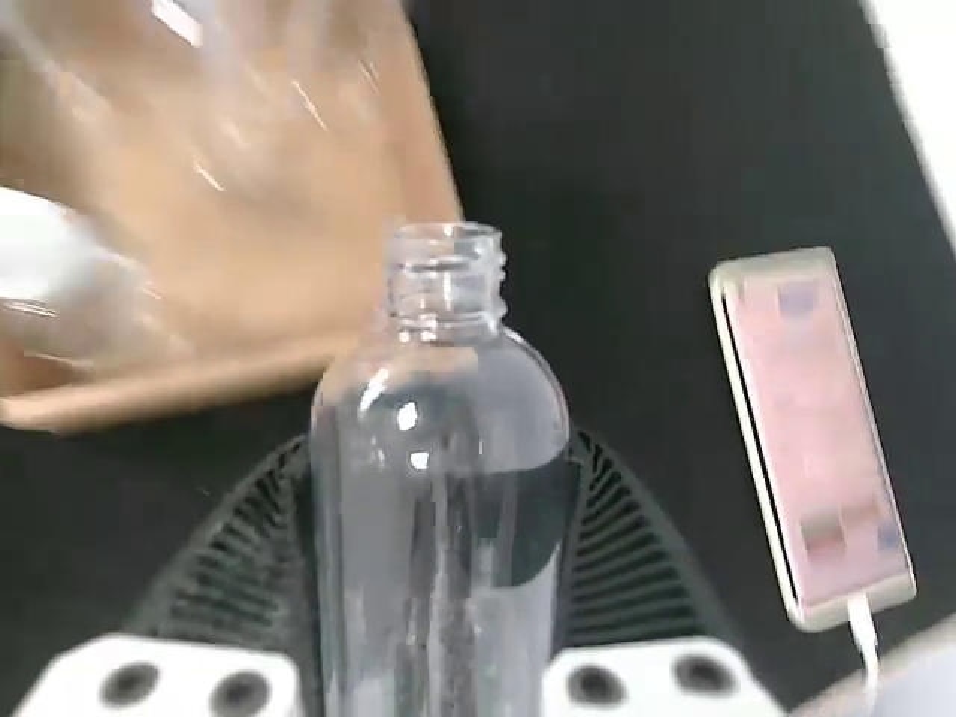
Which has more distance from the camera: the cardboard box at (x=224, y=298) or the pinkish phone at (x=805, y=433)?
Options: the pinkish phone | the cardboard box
the pinkish phone
